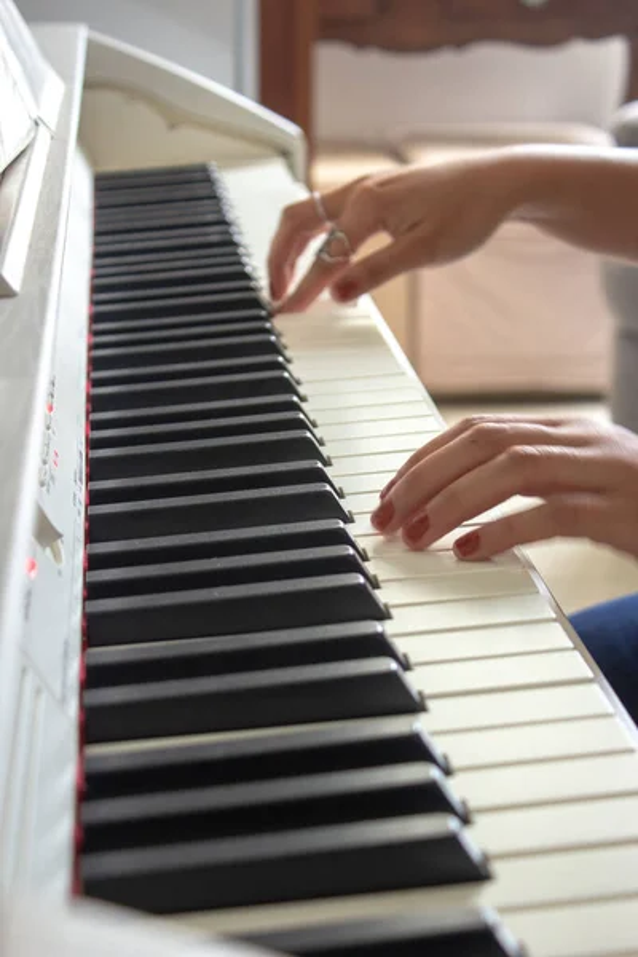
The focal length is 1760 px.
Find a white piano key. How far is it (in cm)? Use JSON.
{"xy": [515, 707], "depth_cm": 45.5}
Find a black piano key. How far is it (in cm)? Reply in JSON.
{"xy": [289, 866], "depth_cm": 40.5}
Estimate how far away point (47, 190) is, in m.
0.564
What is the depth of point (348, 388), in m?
0.633
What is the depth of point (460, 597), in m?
0.502
